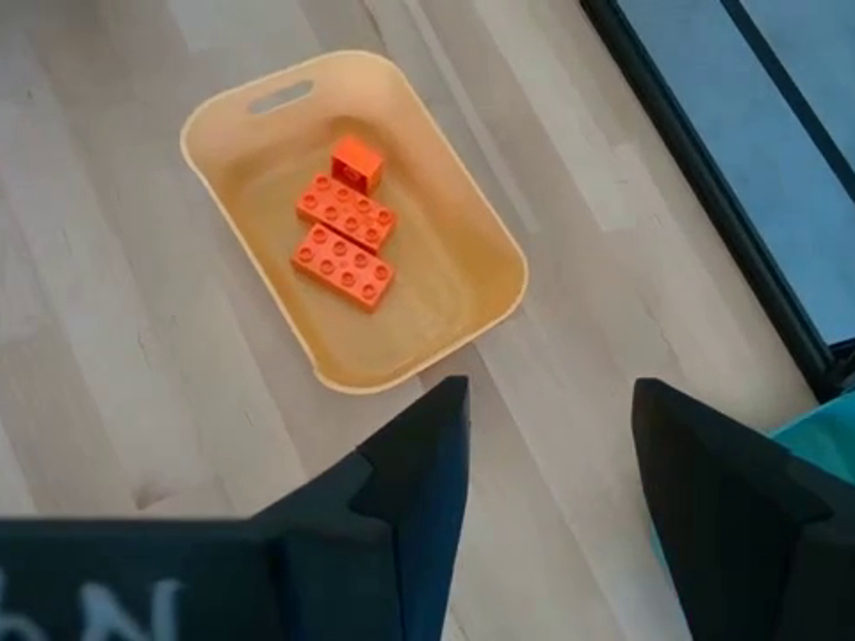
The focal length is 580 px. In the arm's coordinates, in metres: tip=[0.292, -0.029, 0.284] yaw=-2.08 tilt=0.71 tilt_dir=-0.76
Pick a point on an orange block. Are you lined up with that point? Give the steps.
Orange block: pixel (348, 269)
Where the gripper would land, going straight down: (413, 483)
Offset right in the picture ≈ -0.054 m
Offset up in the picture ≈ 0.140 m
Picture right, in the arm's axes = (cos(yaw), sin(yaw)) = (cos(-2.08), sin(-2.08)) = (-0.487, -0.873)
Picture up, in the arm's axes = (-sin(yaw), cos(yaw)) = (0.873, -0.487)
Move = offset right × picture right + offset up × picture up = -0.054 × (-0.487, -0.873) + 0.140 × (0.873, -0.487) = (0.149, -0.021) m
New position = tip + move = (0.292, -0.029) + (0.149, -0.021) = (0.441, -0.050) m
Length of the move = √(0.149² + (-0.021)²) = 0.150 m
Lined up (within 0.02 m)? 0.150 ≥ 0.02, so no
